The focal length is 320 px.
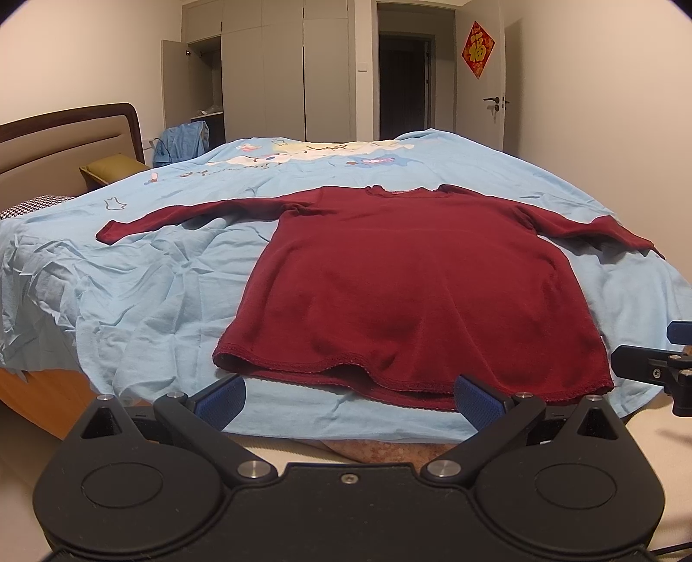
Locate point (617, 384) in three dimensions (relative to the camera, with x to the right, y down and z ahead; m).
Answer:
(0.273, 0.087, 0.237)

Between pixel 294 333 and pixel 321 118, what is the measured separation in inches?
119.52

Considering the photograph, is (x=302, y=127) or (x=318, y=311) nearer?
(x=318, y=311)

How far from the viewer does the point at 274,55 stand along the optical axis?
2397 mm

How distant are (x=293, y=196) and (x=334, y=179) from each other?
7.80 inches

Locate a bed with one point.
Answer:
(65,381)

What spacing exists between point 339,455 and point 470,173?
2.779ft

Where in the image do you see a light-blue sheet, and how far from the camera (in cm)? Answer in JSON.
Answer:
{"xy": [143, 303], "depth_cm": 29.3}

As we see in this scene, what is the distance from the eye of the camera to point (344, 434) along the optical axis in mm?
212

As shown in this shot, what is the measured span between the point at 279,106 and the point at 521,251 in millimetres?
3034

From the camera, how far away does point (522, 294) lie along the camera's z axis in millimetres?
312

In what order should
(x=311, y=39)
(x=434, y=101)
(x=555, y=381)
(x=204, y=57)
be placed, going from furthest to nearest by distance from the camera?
(x=434, y=101)
(x=204, y=57)
(x=311, y=39)
(x=555, y=381)

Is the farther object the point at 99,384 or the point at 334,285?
the point at 334,285

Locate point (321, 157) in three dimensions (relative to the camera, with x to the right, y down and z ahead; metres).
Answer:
(-0.109, -0.548, 1.172)

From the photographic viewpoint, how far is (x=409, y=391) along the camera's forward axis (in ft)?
0.833

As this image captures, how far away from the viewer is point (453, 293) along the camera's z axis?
0.314 m

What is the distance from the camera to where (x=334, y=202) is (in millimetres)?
590

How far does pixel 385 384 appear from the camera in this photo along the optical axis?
253 mm

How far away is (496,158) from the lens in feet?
3.269
